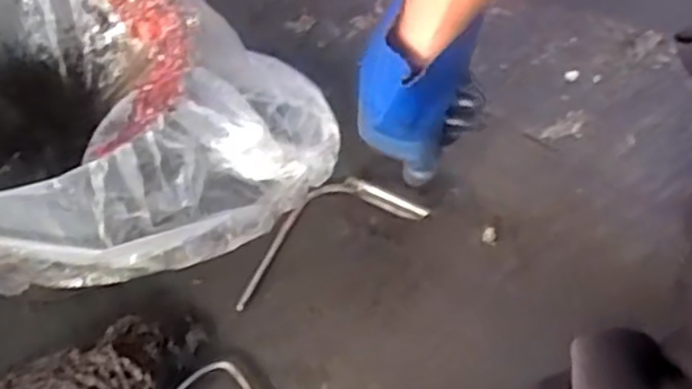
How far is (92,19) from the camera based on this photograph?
0.72 m

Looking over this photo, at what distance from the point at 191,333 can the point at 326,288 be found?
0.438ft

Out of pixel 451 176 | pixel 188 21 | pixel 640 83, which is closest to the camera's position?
pixel 188 21

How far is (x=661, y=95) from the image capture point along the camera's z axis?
0.86 meters

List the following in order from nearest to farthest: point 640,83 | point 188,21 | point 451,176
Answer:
point 188,21 < point 451,176 < point 640,83

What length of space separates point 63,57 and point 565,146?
0.53m

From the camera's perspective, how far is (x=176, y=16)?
25.39 inches

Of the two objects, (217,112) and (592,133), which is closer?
(217,112)

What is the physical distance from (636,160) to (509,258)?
0.628ft

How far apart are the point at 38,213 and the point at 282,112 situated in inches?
11.66

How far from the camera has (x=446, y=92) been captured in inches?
21.42

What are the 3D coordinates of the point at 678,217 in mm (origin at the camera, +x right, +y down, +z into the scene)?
(330, 21, 776)

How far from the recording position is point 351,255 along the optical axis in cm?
73.5

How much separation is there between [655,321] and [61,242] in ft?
1.71

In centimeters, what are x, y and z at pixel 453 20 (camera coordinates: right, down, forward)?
(7.0, -11.5, 49.8)

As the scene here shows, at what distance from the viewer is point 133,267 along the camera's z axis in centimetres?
62.0

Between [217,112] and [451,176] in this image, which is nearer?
[217,112]

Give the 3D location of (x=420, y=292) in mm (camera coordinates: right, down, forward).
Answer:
(68, 91, 721)

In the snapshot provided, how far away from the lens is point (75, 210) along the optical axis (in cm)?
56.5

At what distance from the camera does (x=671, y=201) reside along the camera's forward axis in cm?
78.8

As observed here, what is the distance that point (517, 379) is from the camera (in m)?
0.68

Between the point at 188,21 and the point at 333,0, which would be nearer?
the point at 188,21

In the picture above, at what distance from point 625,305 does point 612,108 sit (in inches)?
9.62
